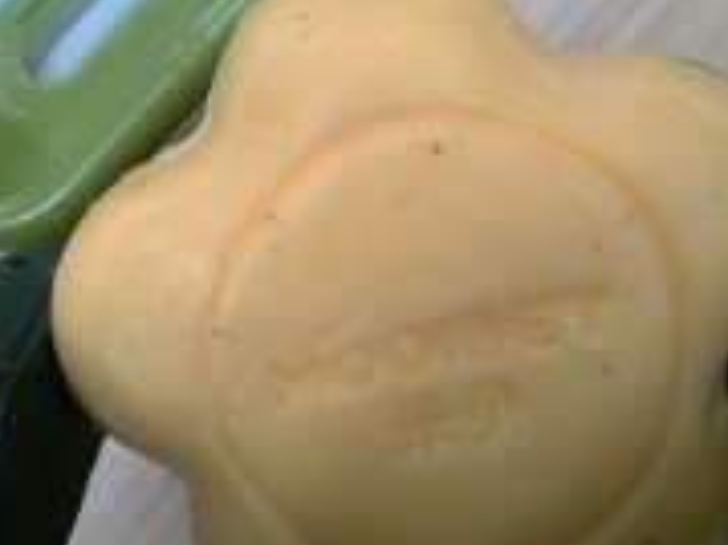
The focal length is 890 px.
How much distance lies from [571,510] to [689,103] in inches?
1.18

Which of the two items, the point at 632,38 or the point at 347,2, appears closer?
the point at 347,2

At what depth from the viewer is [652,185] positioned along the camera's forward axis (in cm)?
6.1

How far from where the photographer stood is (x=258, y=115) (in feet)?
0.202

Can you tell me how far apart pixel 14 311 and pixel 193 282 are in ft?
0.076

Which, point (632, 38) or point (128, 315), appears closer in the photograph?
point (128, 315)

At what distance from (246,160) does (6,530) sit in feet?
0.110

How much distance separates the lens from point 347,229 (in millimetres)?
59

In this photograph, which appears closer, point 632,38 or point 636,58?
point 636,58

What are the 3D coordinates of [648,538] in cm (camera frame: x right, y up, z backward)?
(2.1, -2.0, -6.7)

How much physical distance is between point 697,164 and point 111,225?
1.64 inches

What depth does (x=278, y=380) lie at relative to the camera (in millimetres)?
60

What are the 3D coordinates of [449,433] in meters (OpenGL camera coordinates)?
(0.006, -0.011, -0.061)

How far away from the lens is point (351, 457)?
2.40 inches

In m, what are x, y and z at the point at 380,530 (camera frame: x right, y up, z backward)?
(0.001, -0.018, -0.062)

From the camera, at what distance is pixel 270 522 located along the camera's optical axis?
6.3 centimetres

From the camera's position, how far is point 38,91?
0.472 feet

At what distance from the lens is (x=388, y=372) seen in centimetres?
6.0

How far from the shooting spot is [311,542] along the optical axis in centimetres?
6.3
